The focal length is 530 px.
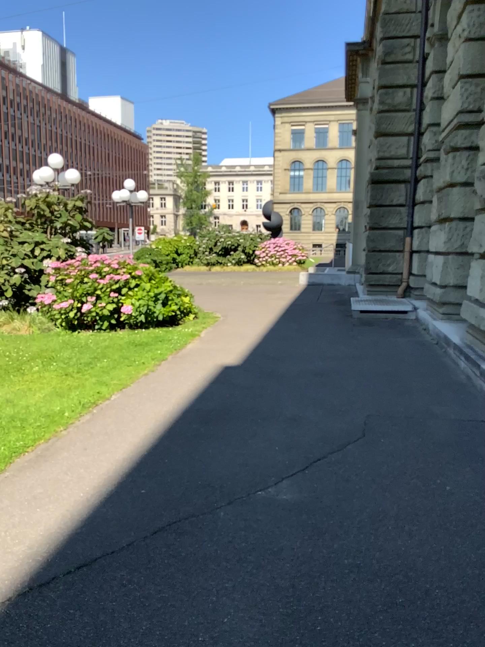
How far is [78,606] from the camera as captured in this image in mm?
2207

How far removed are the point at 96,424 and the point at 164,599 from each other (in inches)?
84.7

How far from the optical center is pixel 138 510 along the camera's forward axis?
9.72 ft

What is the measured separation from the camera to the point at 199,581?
237 cm

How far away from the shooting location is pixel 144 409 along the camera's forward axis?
4.61 metres

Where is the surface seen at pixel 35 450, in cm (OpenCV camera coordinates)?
(-146, 94, 375)

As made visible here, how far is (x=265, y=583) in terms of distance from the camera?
235 centimetres

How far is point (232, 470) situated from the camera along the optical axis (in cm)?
347

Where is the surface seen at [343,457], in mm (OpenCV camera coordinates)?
(707, 976, 3670)

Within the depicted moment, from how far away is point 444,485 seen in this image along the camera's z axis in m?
3.25

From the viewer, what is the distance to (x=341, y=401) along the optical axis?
4.83m

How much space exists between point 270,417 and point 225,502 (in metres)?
1.47

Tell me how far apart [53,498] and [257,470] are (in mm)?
1267

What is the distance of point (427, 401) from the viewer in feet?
15.8

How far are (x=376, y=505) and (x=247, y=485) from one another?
0.77 metres

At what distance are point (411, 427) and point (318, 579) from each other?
2114 mm

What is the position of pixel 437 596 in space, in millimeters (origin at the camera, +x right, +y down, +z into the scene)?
(829, 1186, 2246)
